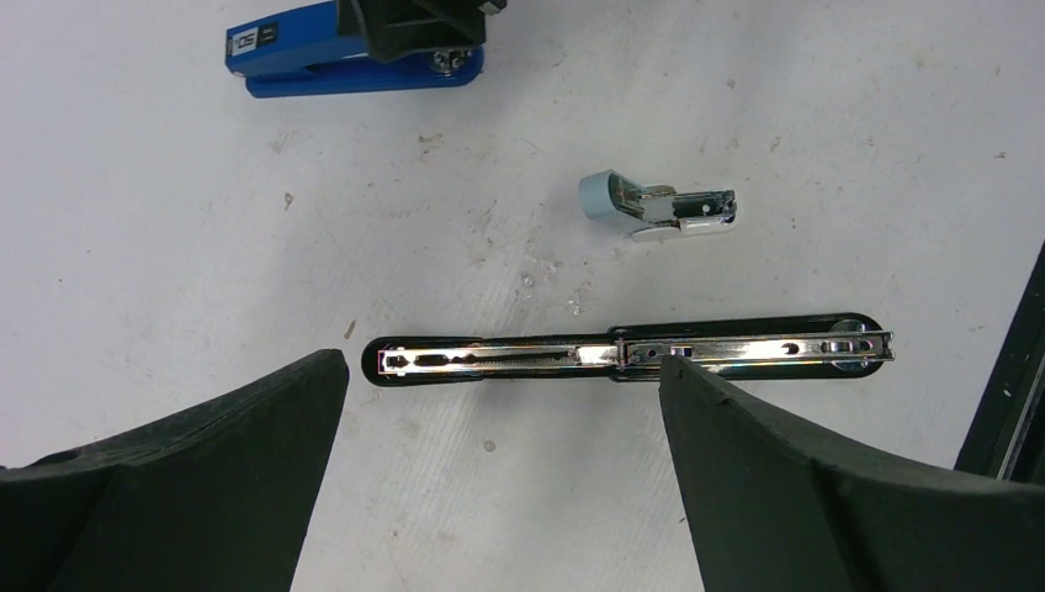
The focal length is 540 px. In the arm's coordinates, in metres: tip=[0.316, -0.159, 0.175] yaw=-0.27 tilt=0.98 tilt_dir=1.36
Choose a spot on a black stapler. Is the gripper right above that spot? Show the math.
Black stapler: pixel (630, 354)
Spot straight below the gripper: (533, 359)
Error right in the picture: about 0.052 m
Error up in the picture: about 0.002 m
Picture right, in the arm's axes = (cos(yaw), sin(yaw)) = (cos(-0.27), sin(-0.27)) = (0.964, -0.267)
Picture up, in the arm's axes = (-sin(yaw), cos(yaw)) = (0.267, 0.964)
Move = error right * picture right + error up * picture up = 0.052 * (0.964, -0.267) + 0.002 * (0.267, 0.964) = (0.051, -0.012) m
Goal = tip + move = (0.316, -0.159) + (0.051, -0.012) = (0.367, -0.171) m
Length of the move = sqrt(0.051^2 + (-0.012)^2) = 0.052 m
Lined up (within 0.02 m)? 0.052 >= 0.02, so no
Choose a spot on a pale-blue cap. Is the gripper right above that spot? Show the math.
Pale-blue cap: pixel (659, 206)
Spot straight below the gripper: (533, 359)
Error right in the picture: about 0.070 m
Error up in the picture: about 0.085 m
Picture right, in the arm's axes = (cos(yaw), sin(yaw)) = (cos(-0.27), sin(-0.27)) = (0.964, -0.267)
Picture up, in the arm's axes = (-sin(yaw), cos(yaw)) = (0.267, 0.964)
Move = error right * picture right + error up * picture up = 0.070 * (0.964, -0.267) + 0.085 * (0.267, 0.964) = (0.090, 0.063) m
Goal = tip + move = (0.316, -0.159) + (0.090, 0.063) = (0.406, -0.096) m
Length of the move = sqrt(0.090^2 + 0.063^2) = 0.110 m
Lined up (within 0.02 m)? 0.110 >= 0.02, so no
